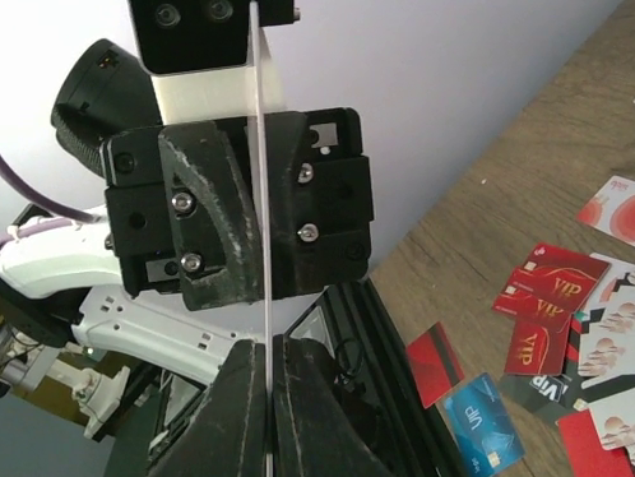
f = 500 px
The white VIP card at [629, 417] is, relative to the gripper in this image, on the right.
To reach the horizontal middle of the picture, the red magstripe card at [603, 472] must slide left.
